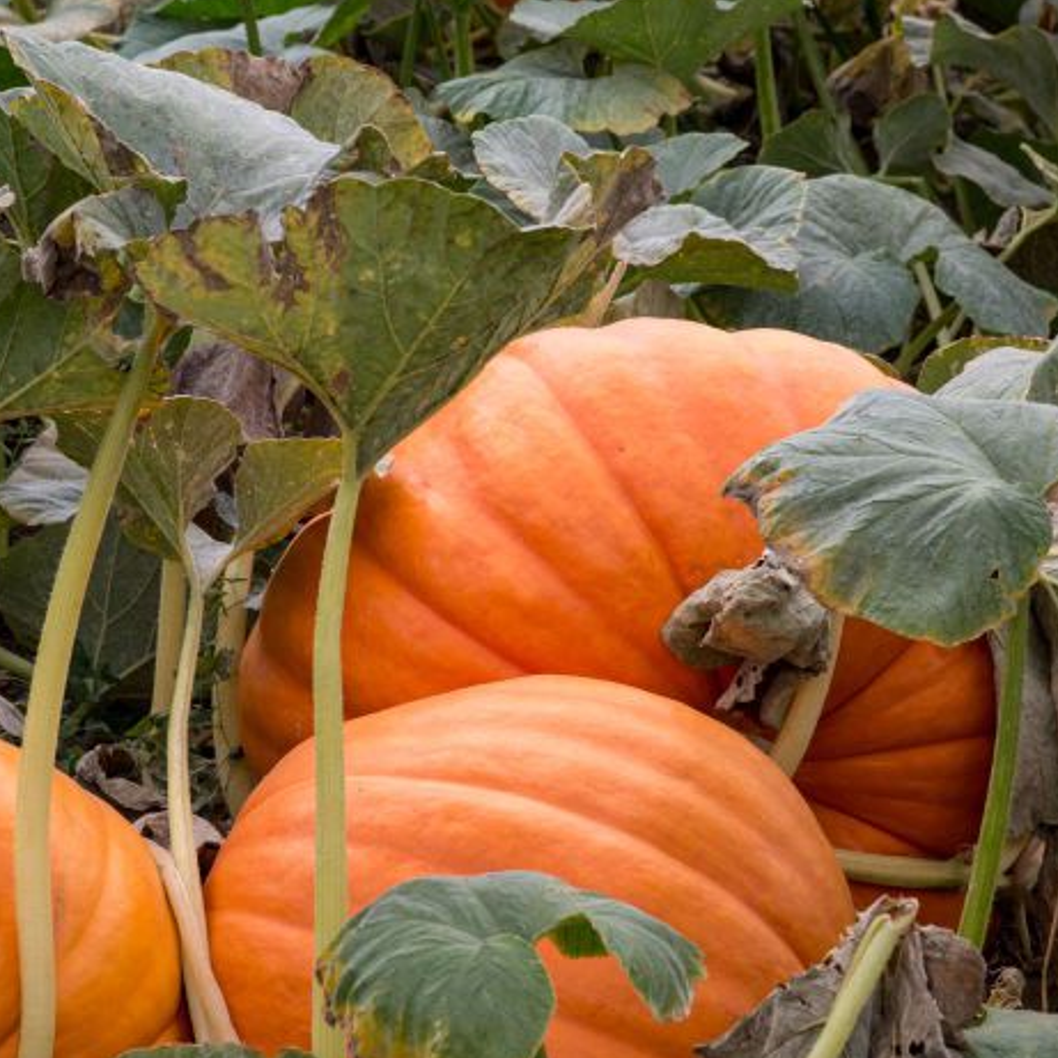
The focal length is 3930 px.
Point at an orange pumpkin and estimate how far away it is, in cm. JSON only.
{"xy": [613, 561], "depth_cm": 255.1}
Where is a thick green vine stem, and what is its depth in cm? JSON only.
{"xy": [47, 769], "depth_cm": 222.4}
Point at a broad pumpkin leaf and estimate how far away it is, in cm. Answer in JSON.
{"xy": [967, 501], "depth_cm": 210.8}
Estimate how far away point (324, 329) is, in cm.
207.6
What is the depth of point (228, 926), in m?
2.376
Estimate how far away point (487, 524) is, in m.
2.566
